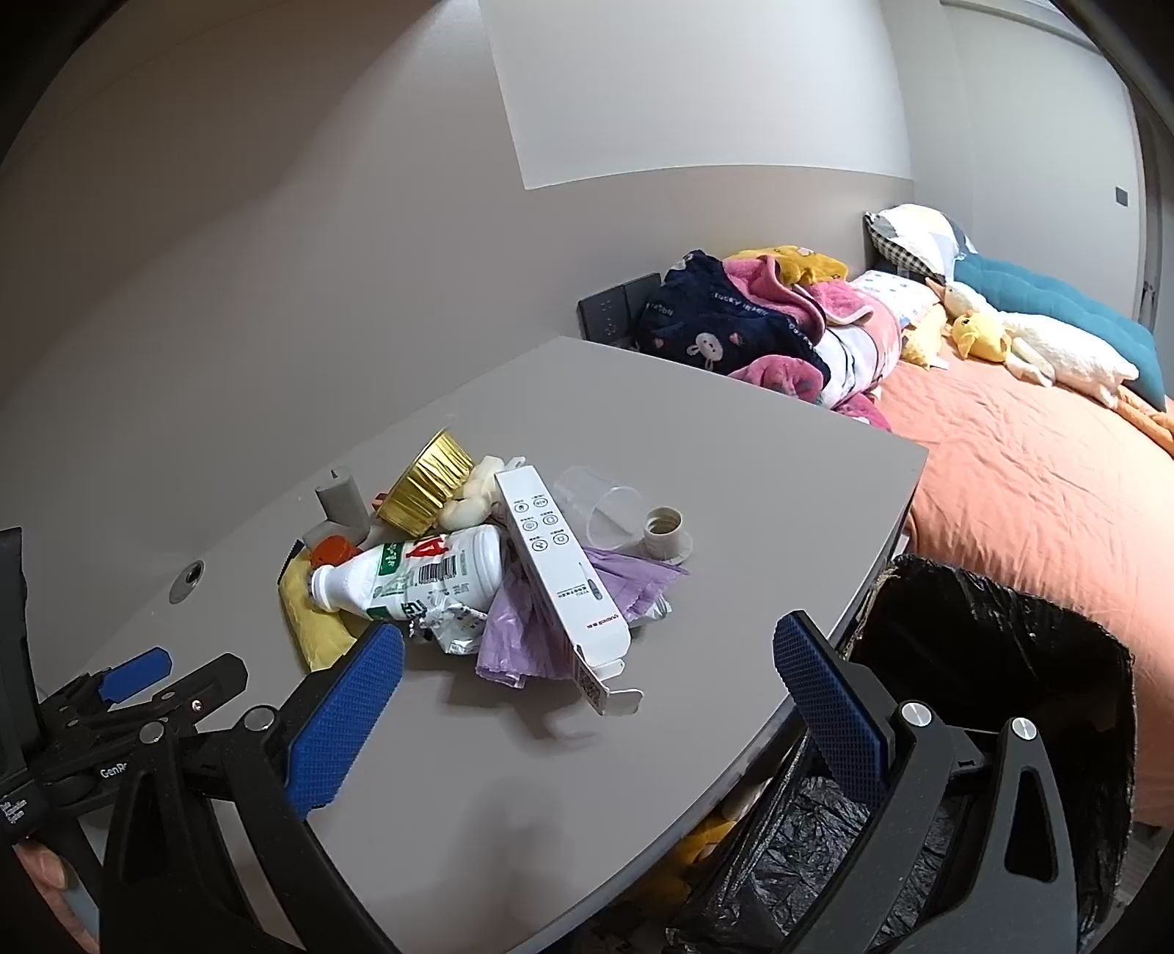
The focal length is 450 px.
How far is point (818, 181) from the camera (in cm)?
90.5
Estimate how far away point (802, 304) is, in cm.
52.6
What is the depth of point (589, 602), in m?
0.201
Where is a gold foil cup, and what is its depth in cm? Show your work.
Location: (442, 468)
Endpoints: (396, 525), (460, 446)
Apparent size = √((460 - 396)² + (525 - 446)²) = 102 px
Real size ≈ 6.7 cm
Depth = focal length × real size / apparent size = 450 × 6.7 / 102 = 29.6 cm
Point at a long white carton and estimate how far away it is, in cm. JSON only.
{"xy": [577, 604], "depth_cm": 20.1}
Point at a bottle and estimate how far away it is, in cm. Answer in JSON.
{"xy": [393, 581], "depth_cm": 25.6}
